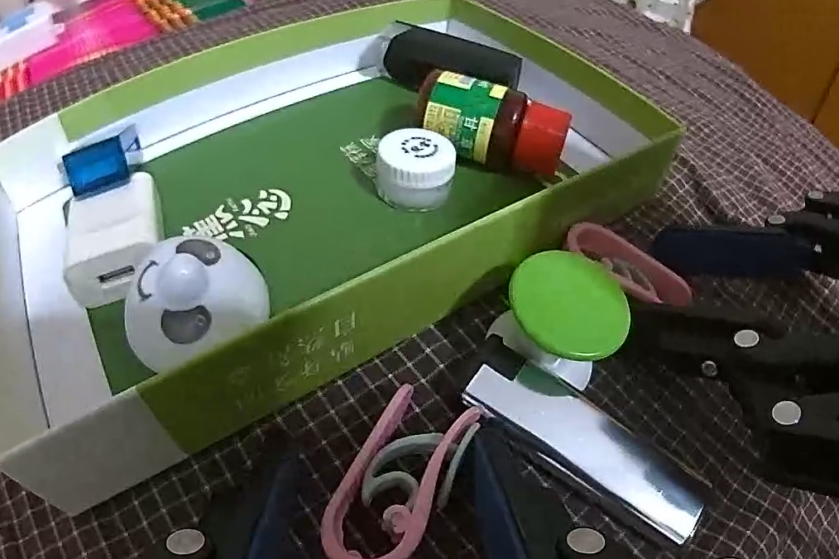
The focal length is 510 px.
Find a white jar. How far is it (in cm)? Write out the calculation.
Location: (413, 164)
Opposite edges: (374, 164), (454, 174)
Size in pixels = √((454 - 374)² + (174 - 164)²) = 81 px
Real size ≈ 2.6 cm
Distance = focal length × real size / size in pixels = 510 × 2.6 / 81 = 16.4 cm
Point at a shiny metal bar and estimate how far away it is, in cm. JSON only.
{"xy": [589, 454], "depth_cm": 11.7}
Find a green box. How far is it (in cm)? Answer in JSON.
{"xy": [407, 322], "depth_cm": 13.4}
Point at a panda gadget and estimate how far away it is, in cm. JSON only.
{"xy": [196, 301], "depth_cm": 12.3}
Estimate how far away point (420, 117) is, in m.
0.179
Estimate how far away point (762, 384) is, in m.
0.092
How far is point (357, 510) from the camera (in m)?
0.116
